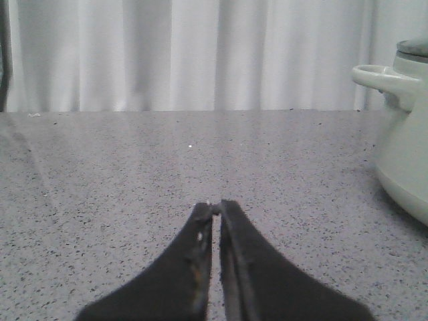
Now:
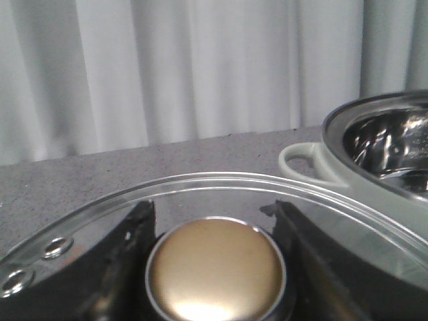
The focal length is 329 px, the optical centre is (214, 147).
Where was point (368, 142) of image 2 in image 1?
out of view
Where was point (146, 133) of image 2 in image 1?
[213, 98]
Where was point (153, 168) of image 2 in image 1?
[218, 124]
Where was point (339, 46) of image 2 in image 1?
[413, 30]
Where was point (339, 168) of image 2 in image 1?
[414, 69]
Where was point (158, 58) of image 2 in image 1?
[235, 28]
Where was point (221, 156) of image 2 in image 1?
[282, 122]
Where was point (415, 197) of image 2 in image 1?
out of view
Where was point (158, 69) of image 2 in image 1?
[233, 39]
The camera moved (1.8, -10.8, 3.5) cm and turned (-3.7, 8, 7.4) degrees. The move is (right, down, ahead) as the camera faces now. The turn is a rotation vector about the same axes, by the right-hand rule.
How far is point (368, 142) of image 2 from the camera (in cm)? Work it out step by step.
Match in image 1: out of view, so can't triangulate
Depth by eye ≈ 34.1 cm
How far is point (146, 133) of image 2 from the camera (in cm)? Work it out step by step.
Match in image 1: (213, 98)
Lens distortion: small
With the camera's turn undone = (213, 98) rotated by (3.7, -8, -7.4) degrees = (159, 79)
Shift in y = 79 - 133 = -54 px
Pixels from centre = 79 - 147 = -68 px
Depth = (focal length · move down - pixels from centre · move ahead) / shift = (329 · (-10.8) - (-68) · 3.5) / (-54) = (-3553.2 - (-238)) / (-54) = -3315.2 / (-54) = 61.4 cm
